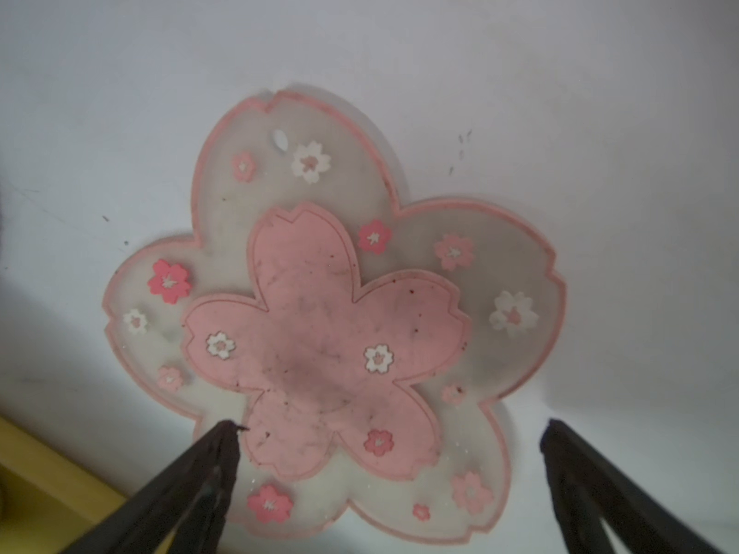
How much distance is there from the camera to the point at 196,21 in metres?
0.085

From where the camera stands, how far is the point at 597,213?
83 millimetres

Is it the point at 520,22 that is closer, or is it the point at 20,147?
the point at 520,22

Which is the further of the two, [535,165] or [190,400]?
[190,400]

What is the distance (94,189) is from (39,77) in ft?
0.106

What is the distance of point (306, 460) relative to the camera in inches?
4.97

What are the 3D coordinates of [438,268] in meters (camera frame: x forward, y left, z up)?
(0.095, -0.021, 0.003)

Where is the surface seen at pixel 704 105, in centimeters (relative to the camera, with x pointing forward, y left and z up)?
(7.1, -8.5, 4.0)

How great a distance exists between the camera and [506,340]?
9.8cm

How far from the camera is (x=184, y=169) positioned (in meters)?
0.098

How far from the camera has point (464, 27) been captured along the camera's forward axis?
75mm

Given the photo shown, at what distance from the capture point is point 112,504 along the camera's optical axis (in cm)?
13.9

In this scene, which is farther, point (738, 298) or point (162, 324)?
point (162, 324)

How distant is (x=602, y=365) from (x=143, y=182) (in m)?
0.156

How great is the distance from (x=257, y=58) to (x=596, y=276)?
11.3cm

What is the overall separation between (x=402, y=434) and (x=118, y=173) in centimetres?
12.6

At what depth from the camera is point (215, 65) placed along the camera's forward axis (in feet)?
0.286
